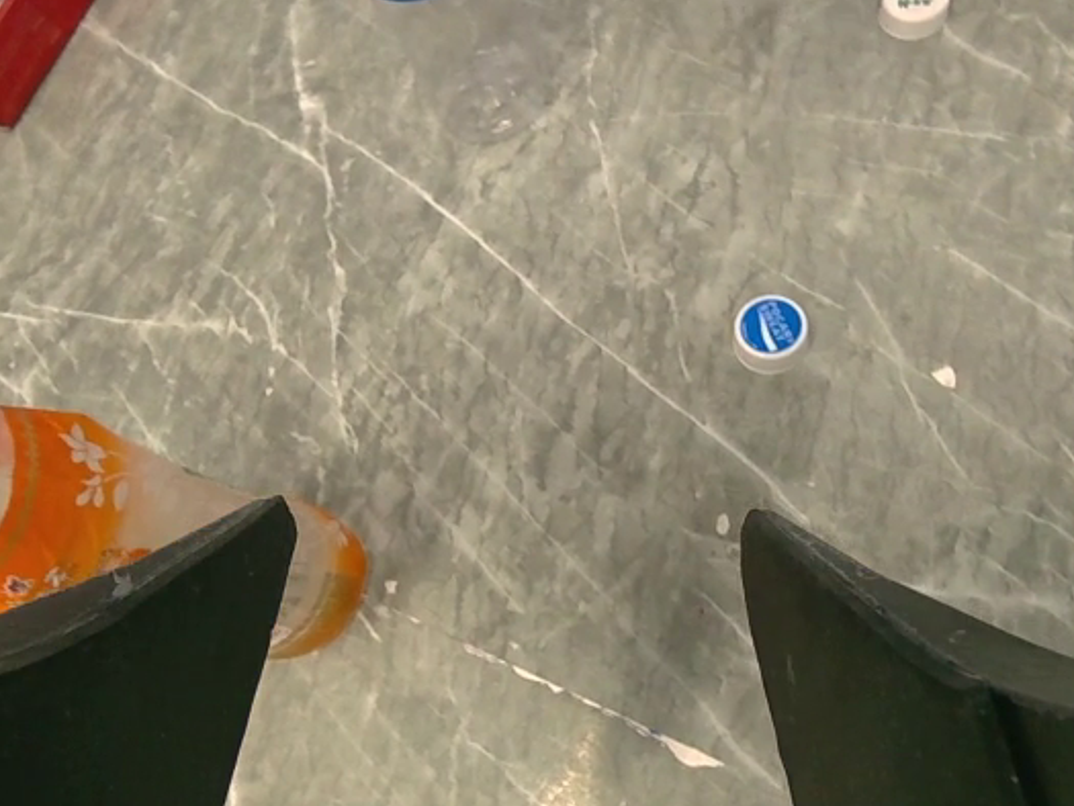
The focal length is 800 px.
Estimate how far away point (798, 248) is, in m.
0.352
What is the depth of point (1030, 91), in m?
0.350
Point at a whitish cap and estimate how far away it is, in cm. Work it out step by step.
Position in the image: (911, 3)
Edges: (880, 6), (950, 6)
Size in pixels = 950 - 880 = 70 px
Physical size ≈ 3.0 cm
Distance from the camera = focal length * physical size / size in pixels = 800 * 3.0 / 70 = 34.3 cm
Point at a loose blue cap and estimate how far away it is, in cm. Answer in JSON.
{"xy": [768, 330], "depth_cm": 32.6}
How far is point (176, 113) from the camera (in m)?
0.477
